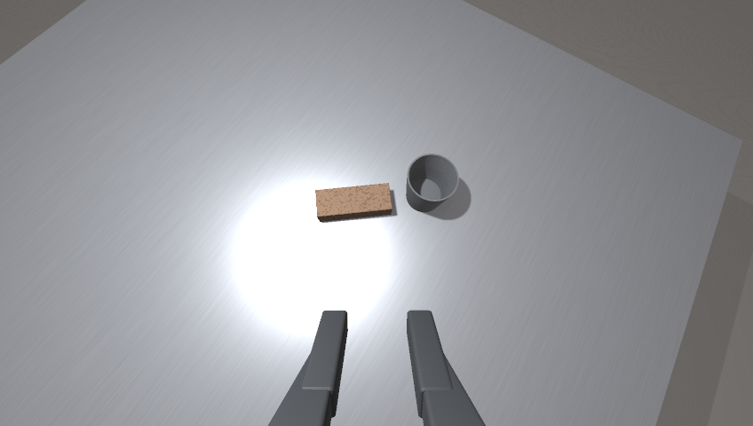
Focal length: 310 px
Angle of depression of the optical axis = 72 deg
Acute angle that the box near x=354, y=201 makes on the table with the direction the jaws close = 7 deg
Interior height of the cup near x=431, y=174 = 0.06 m
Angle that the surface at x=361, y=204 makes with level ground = 0 deg
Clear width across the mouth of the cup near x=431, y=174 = 0.07 m
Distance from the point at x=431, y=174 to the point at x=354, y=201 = 0.13 m
